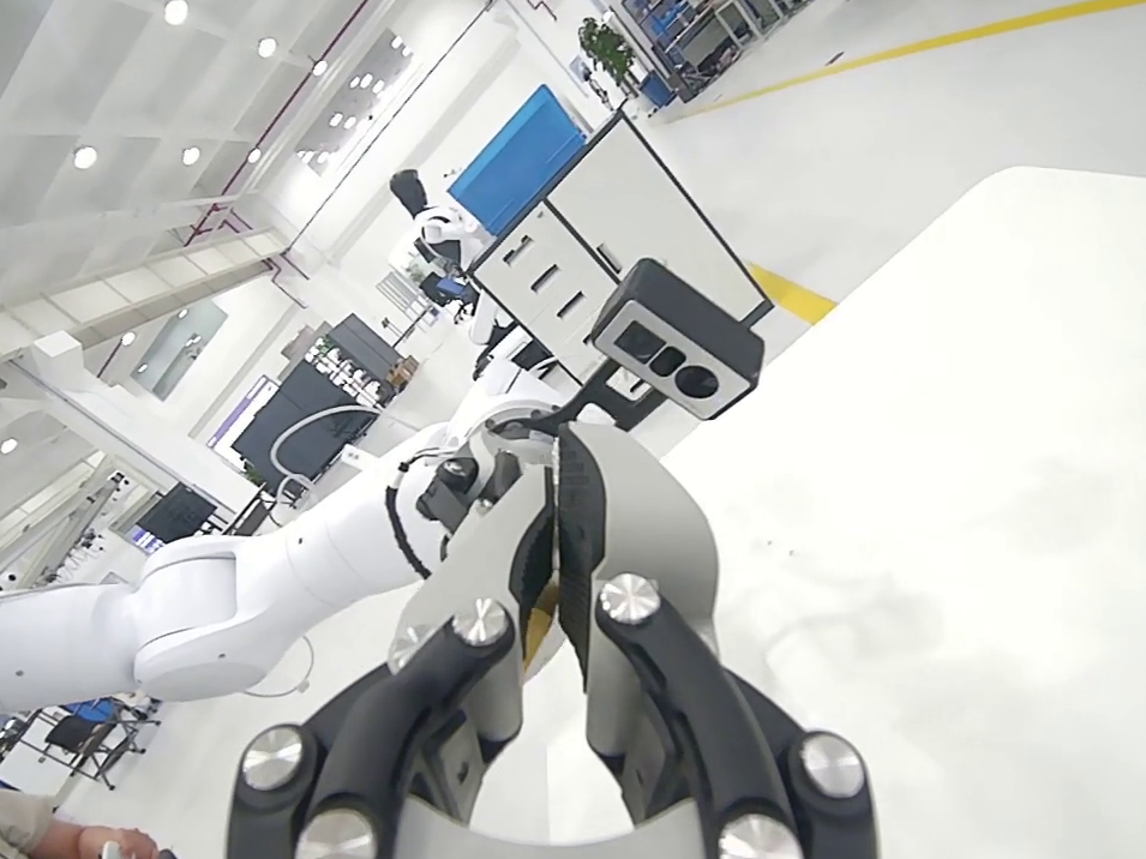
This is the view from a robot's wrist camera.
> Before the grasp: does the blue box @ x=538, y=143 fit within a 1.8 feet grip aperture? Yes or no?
yes
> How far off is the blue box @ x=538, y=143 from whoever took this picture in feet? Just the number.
6.1
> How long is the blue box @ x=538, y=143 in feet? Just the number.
1.5
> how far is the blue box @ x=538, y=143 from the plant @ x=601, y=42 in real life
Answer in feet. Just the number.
16.0
